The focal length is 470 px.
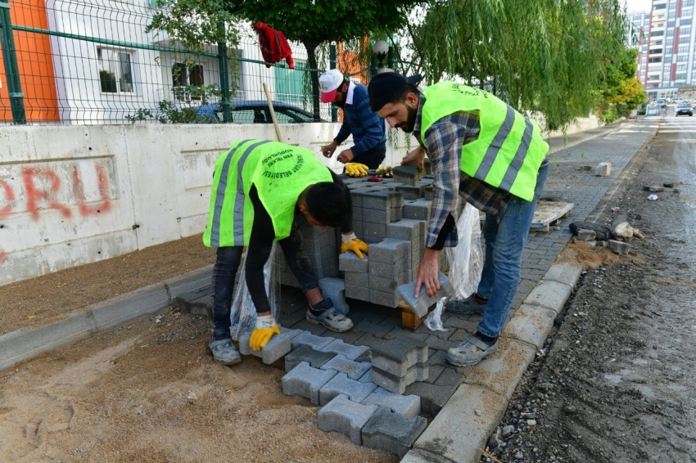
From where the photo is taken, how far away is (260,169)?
2.82 meters

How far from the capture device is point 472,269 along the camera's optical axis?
3984mm

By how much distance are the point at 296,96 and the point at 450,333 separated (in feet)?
17.8

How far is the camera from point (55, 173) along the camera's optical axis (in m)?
4.35

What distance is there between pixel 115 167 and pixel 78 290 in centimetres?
139

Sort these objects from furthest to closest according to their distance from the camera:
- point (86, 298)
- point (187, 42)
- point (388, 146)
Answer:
point (388, 146)
point (187, 42)
point (86, 298)

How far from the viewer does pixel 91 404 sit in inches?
105

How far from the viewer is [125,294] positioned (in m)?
3.96

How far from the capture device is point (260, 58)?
7.61m

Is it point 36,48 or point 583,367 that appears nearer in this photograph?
point 583,367

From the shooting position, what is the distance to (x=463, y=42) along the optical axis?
276 inches

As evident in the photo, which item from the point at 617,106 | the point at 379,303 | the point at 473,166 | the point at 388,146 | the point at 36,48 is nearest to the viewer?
the point at 473,166

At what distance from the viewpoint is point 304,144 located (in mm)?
7340

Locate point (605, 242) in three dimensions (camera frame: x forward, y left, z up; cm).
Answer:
(553, -303, -13)

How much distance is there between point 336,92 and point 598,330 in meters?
2.96

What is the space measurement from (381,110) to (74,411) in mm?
2383

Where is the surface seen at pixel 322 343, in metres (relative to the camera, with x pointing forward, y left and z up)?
(3.09, 0.17, -0.74)

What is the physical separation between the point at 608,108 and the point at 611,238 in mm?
36984

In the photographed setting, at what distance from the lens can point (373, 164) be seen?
16.1ft

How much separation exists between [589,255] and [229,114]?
4.69 metres

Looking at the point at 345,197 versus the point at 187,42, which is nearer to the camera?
the point at 345,197

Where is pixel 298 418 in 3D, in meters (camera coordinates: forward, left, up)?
(2.50, 0.26, -0.99)

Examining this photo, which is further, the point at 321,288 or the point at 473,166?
the point at 321,288
